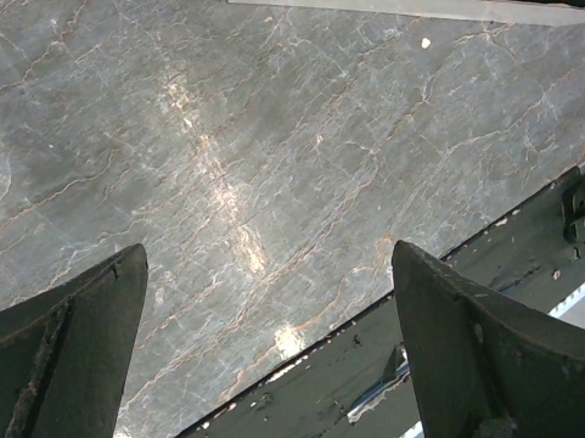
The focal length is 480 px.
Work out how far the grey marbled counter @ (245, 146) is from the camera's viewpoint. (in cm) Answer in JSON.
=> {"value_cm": 26.0}
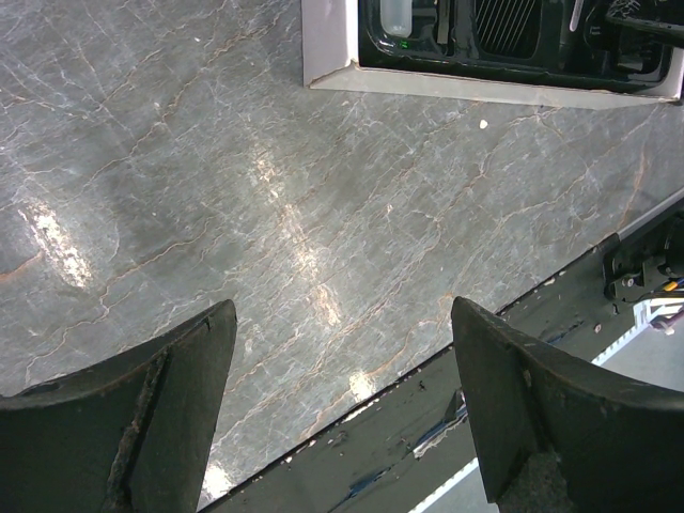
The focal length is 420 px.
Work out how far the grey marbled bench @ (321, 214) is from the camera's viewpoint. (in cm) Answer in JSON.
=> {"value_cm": 26.2}
